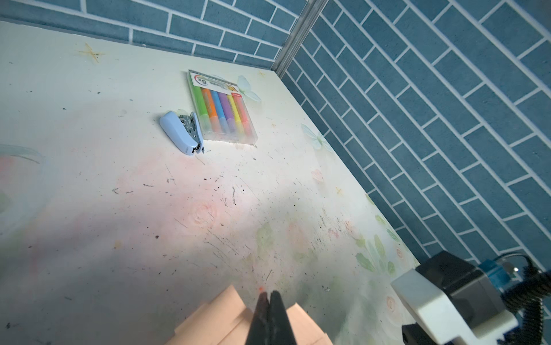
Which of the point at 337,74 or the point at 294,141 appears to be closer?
the point at 294,141

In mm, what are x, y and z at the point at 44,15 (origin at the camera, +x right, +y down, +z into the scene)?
(-316, -231, 276)

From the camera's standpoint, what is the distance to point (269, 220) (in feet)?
0.99

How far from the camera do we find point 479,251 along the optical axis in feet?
1.54

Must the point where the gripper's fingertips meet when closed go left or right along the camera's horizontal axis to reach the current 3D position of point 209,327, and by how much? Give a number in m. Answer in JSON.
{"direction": "left", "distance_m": 0.028}

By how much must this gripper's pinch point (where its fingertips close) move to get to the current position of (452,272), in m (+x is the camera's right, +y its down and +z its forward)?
(0.120, -0.001, 0.030)

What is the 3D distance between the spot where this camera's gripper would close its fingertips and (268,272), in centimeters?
17.1

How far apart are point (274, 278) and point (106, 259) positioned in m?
0.18

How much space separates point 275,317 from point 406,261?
53.9cm

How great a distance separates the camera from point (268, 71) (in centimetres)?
58.4

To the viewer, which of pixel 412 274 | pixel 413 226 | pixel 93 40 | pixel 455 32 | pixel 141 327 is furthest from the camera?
pixel 413 226

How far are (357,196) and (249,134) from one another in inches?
12.73

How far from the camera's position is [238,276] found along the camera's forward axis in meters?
0.23

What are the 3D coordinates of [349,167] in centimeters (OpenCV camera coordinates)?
(26.2, -6.0, 61.7)

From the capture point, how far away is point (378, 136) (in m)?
0.54

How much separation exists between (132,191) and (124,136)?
7.4 centimetres

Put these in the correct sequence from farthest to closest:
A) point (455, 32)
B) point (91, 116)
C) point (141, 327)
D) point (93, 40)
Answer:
point (455, 32) > point (93, 40) > point (91, 116) > point (141, 327)

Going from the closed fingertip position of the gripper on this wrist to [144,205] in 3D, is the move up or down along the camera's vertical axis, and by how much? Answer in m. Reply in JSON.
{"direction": "up", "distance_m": 0.033}

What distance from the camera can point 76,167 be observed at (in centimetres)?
19.9

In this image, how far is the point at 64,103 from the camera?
22.4cm

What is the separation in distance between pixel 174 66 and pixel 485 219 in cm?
73.8

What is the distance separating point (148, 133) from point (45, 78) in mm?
117

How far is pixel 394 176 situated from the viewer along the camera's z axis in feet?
1.78

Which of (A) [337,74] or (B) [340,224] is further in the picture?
(A) [337,74]

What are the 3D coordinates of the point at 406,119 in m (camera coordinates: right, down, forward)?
(0.351, -0.163, 0.488)

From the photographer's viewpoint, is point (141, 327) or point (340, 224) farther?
point (340, 224)

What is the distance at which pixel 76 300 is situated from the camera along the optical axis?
0.15 meters
